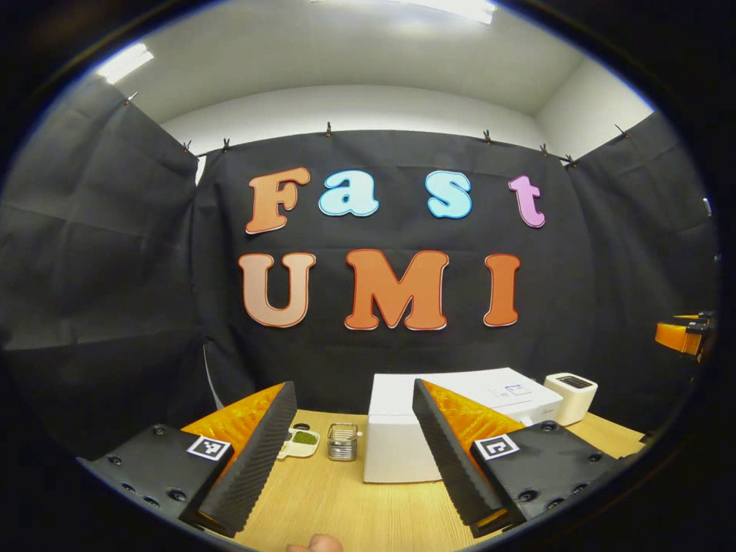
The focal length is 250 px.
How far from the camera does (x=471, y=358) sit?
2.677ft

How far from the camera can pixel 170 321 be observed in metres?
0.65

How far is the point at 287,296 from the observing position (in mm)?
843

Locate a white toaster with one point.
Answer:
(571, 395)

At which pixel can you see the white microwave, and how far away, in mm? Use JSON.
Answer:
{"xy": [389, 441], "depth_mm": 358}

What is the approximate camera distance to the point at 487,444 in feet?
0.21

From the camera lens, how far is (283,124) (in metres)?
0.97

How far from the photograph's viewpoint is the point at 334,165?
92.9 centimetres

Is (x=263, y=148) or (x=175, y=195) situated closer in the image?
(x=175, y=195)

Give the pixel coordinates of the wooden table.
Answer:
[335, 506]

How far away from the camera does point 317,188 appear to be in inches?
35.71

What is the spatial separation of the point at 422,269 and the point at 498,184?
0.57 m

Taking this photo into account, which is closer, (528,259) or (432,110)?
(528,259)

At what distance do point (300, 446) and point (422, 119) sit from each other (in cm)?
159.6

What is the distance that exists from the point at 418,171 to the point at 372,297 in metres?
0.61

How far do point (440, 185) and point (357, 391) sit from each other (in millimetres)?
963

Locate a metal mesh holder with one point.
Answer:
[343, 442]

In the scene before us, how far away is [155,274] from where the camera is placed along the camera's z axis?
2.032 ft

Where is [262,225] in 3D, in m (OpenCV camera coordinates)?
(-0.409, -0.226, 0.878)

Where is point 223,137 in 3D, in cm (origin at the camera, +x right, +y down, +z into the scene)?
(-75.5, -86.0, 94.9)

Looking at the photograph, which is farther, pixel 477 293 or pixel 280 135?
pixel 280 135
